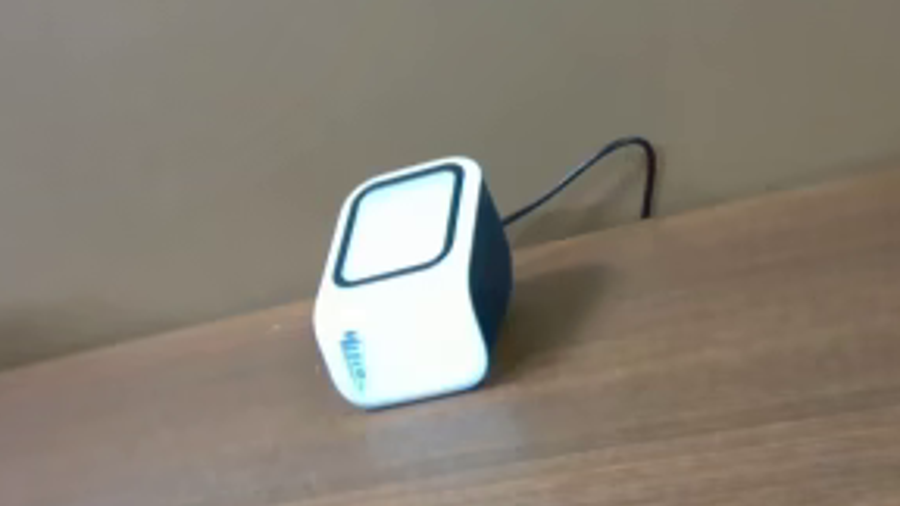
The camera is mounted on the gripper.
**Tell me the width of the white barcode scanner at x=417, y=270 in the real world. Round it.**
11 centimeters.

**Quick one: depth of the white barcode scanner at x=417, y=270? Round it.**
52 centimeters.

